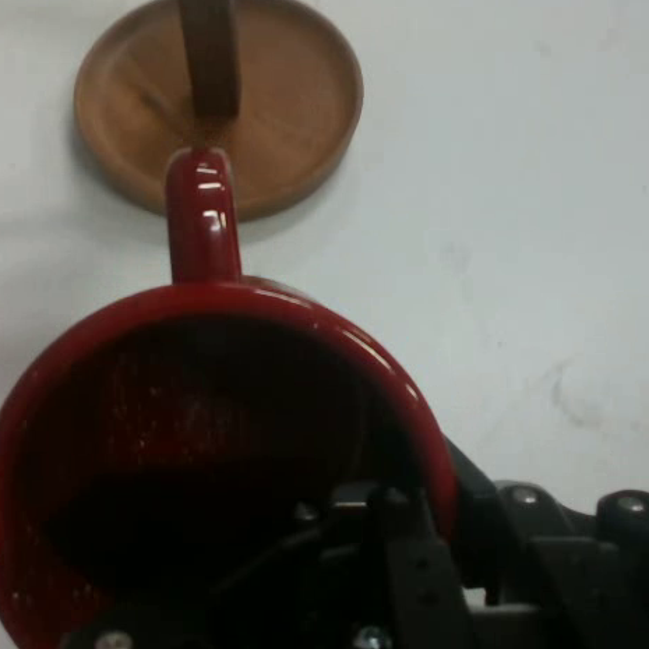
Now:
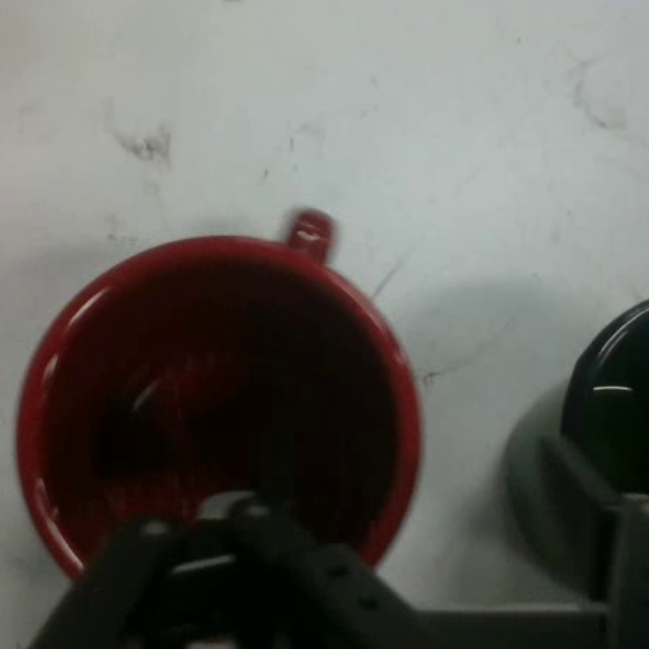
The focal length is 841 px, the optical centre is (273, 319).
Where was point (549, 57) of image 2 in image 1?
[529, 357]
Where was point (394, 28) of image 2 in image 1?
[392, 325]
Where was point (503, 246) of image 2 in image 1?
hidden
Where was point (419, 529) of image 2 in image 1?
out of view
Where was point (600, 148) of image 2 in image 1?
[577, 443]
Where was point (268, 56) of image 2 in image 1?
hidden
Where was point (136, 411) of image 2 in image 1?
out of view
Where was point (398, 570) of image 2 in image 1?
out of view
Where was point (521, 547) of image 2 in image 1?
out of view
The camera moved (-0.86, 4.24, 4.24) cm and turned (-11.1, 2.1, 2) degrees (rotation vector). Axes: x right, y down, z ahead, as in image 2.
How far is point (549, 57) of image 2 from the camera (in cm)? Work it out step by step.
Same point in image 1: (529, 357)
Lens distortion: small
Without the rotation = (529, 357) rotated by (11.1, -2.1, -2) degrees = (497, 185)
Disparity in y = 185 - 57 = 128 px
Pixels from centre = 185 - 319 = -134 px
Depth = (focal length * move down - pixels from centre * move ahead) / disparity = (841 * 4.24 - (-134) * 4.24) / 128 = (3565.84 - (-568.16)) / 128 = 4134 / 128 = 32.3 cm
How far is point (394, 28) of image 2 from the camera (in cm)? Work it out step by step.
Same point in image 1: (392, 325)
Lens distortion: small
Without the rotation = (392, 325) rotated by (11.1, -2.1, -2) degrees = (360, 157)
Disparity in y = 157 - 28 = 129 px
Pixels from centre = 157 - 319 = -162 px
Depth = (focal length * move down - pixels from centre * move ahead) / disparity = (841 * 4.24 - (-162) * 4.24) / 129 = (3565.84 - (-686.88)) / 129 = 4252.72 / 129 = 33.0 cm
